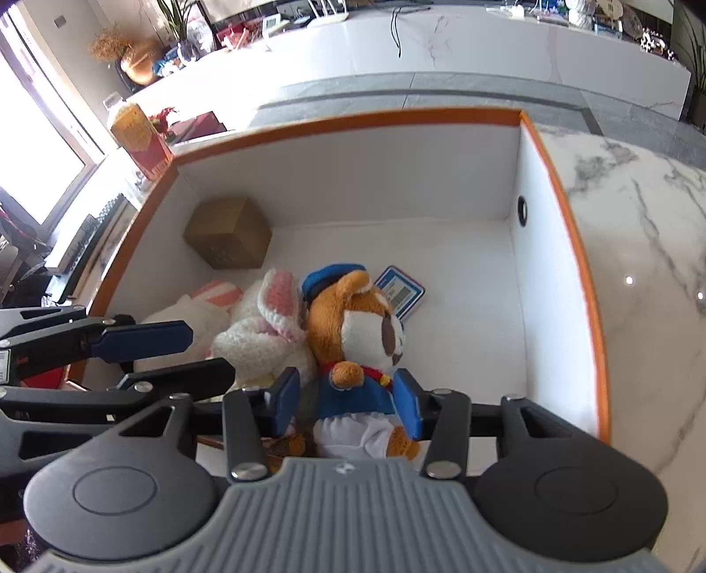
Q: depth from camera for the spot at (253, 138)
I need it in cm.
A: 22.9 cm.
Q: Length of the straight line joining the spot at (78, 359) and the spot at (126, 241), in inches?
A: 5.0 in.
